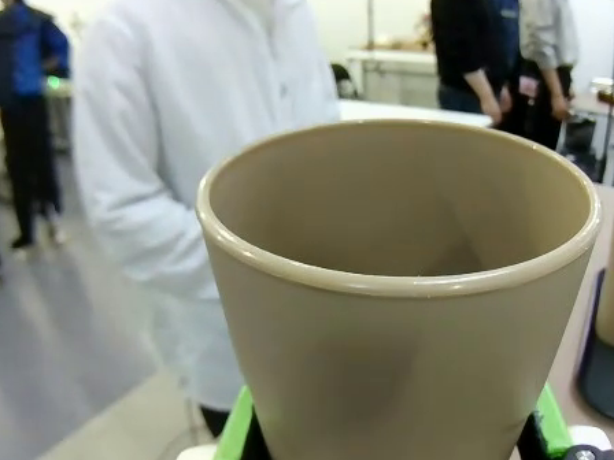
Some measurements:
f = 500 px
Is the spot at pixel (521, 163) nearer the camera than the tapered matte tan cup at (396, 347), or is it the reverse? The tapered matte tan cup at (396, 347).
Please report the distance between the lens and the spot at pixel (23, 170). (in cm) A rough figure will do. 251 centimetres.
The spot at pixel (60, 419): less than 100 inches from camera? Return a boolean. True
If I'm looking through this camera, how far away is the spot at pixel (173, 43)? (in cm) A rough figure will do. 58 centimetres.
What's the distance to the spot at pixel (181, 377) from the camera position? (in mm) 786 millimetres.
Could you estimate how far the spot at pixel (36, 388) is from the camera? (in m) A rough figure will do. 1.64 metres.
